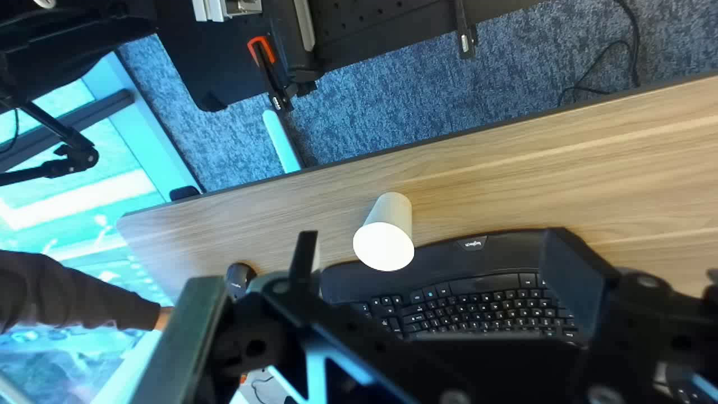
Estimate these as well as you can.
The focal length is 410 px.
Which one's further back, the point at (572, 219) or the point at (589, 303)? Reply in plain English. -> It would be the point at (572, 219).
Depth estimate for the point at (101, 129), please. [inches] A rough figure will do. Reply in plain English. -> Close to 65 in.
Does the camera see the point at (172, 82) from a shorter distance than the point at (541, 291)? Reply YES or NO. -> NO
